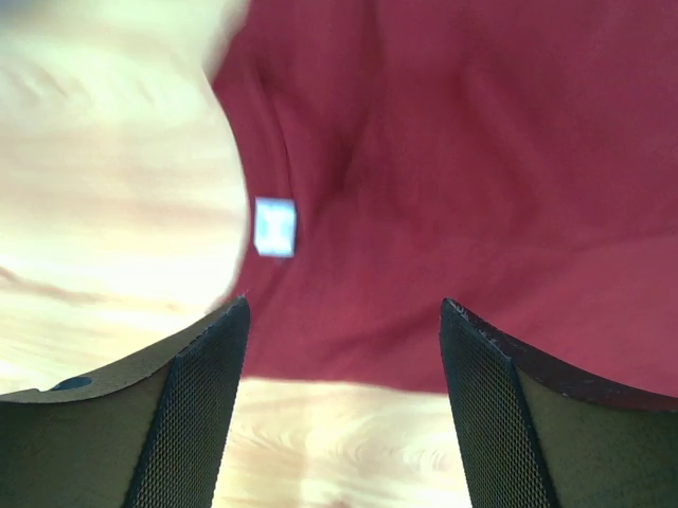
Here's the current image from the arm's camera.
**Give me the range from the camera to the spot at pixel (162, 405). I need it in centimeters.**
Maybe 8.1 cm.

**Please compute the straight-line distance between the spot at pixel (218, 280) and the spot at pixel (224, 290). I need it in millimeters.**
Somewhere around 6 mm.

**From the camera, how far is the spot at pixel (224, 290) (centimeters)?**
Around 24.0 cm.

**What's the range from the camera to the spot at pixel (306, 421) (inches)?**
Depth: 10.3 in.

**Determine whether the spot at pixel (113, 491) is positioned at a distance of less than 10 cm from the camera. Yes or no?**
yes

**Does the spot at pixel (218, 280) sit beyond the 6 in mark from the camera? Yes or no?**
yes

